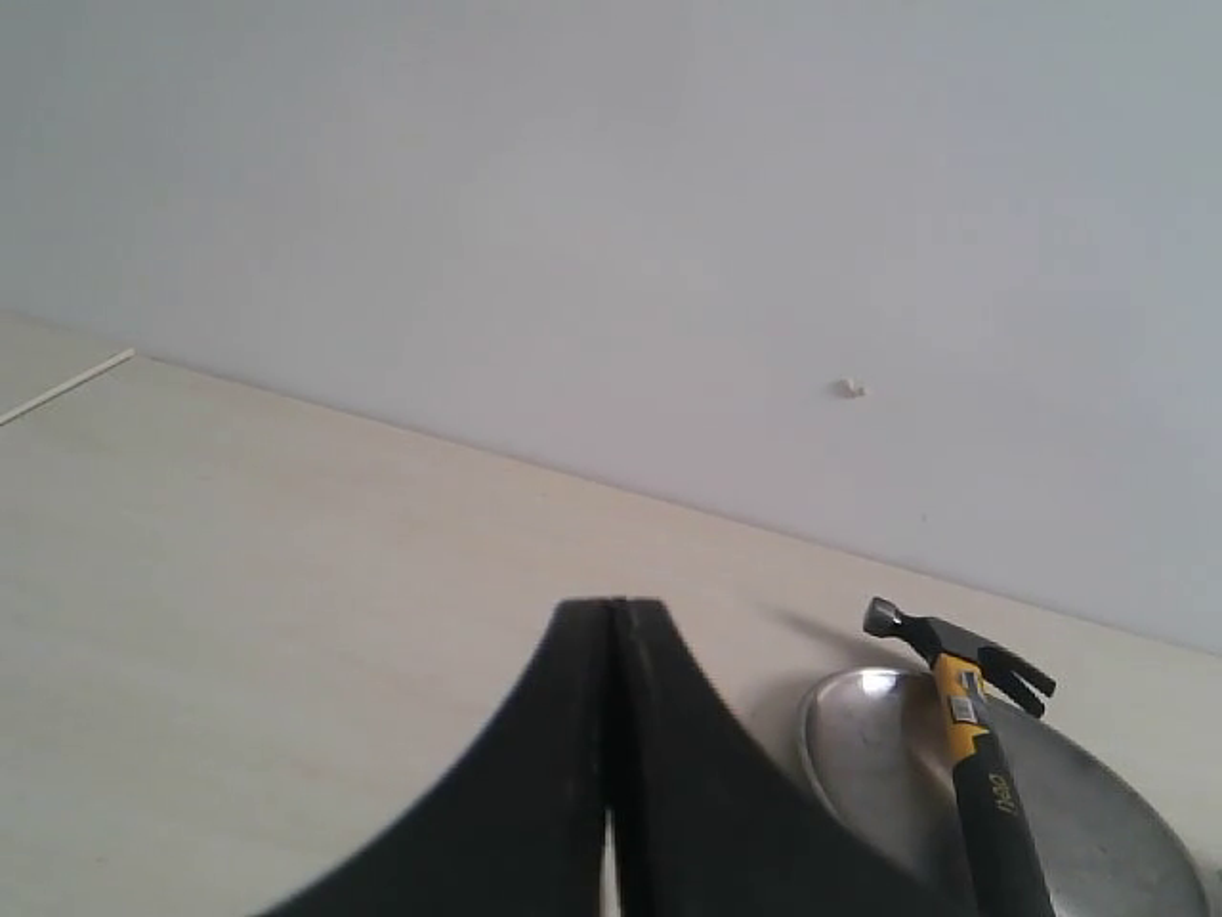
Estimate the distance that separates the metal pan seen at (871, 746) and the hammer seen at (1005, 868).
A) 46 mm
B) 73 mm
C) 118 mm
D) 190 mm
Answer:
C
